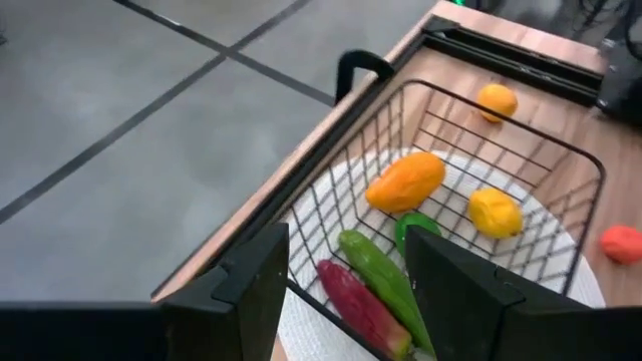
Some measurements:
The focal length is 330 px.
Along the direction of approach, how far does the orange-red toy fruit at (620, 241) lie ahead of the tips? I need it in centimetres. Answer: 23.9 cm
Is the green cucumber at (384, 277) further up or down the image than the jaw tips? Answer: Down
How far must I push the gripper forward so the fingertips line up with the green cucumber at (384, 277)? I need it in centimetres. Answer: 19.2 cm
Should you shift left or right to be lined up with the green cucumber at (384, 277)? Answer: Right
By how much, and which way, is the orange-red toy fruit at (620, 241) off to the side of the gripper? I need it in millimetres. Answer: Right: 340 mm
